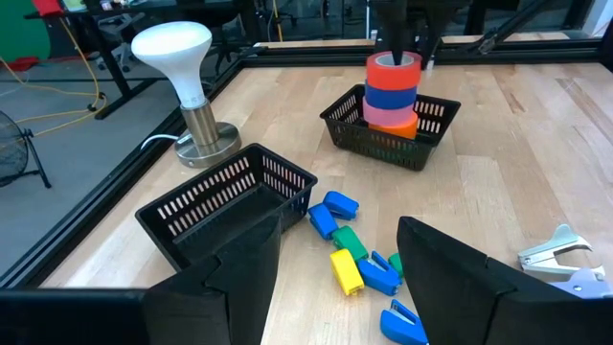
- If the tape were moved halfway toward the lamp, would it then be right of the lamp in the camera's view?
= yes
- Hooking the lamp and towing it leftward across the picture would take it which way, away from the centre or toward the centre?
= away from the centre
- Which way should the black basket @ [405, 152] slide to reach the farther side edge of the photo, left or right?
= left
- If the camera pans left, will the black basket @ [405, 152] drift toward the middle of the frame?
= no
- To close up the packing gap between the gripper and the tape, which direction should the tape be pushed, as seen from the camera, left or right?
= left
